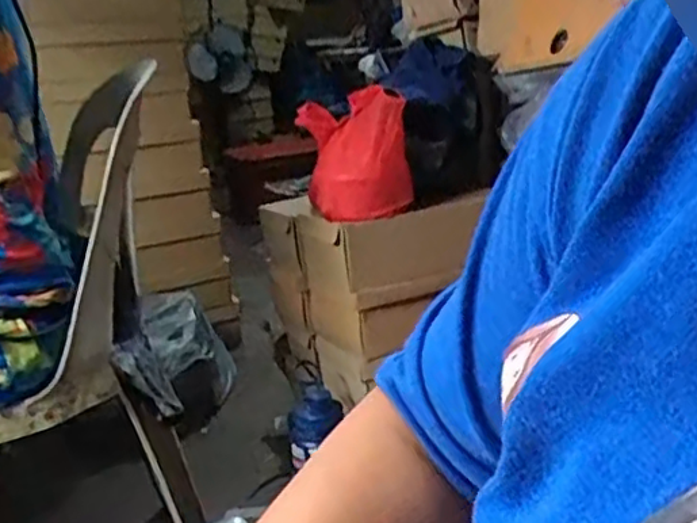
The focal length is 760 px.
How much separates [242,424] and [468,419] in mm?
1487

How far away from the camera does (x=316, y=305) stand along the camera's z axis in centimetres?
122.8

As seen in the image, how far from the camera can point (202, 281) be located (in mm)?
1954

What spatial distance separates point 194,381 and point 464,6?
939mm

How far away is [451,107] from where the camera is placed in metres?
1.177

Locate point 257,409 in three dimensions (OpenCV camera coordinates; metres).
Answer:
(-0.214, 0.351, 1.819)

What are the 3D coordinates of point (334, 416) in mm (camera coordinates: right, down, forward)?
(-19, 218, 1075)

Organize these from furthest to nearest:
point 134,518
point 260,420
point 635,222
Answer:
point 260,420 → point 134,518 → point 635,222

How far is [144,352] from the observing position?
105.0 centimetres

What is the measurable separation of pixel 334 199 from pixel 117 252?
313 millimetres

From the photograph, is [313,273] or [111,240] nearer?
[111,240]

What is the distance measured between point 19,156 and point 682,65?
0.810 m

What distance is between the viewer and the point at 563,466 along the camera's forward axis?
194 millimetres

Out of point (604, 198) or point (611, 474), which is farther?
point (604, 198)

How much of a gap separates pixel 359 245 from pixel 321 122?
0.217 metres

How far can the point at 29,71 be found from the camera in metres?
0.864

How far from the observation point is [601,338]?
191 mm

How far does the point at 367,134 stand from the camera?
109.2 cm

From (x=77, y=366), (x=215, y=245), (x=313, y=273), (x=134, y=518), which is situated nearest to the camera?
(x=77, y=366)

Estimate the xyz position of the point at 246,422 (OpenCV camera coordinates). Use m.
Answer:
(-0.232, 0.367, 1.757)

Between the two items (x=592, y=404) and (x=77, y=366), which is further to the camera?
(x=77, y=366)

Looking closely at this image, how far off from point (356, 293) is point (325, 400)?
157mm

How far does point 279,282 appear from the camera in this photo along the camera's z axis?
4.326 feet
